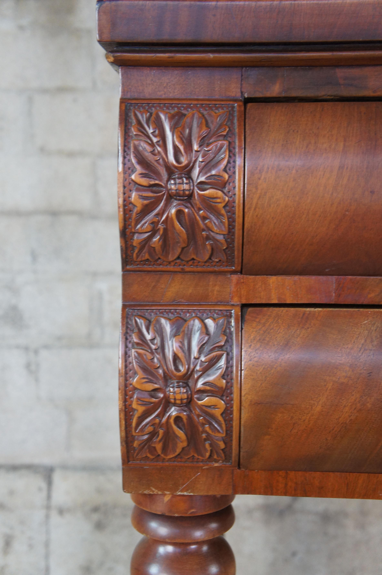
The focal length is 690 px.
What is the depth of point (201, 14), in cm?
52.2
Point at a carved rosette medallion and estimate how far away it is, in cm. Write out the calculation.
Location: (179, 184)
Opposite edges: (179, 266), (180, 104)
Size in pixels = sqrt((180 - 179)**2 + (266 - 104)**2) = 162 px
Physical size ~ 13.0 cm
Depth = focal length * physical size / size in pixels = 690 * 13.0 / 162 = 55.4 cm
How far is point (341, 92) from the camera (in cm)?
54.9
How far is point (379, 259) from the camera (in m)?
0.55
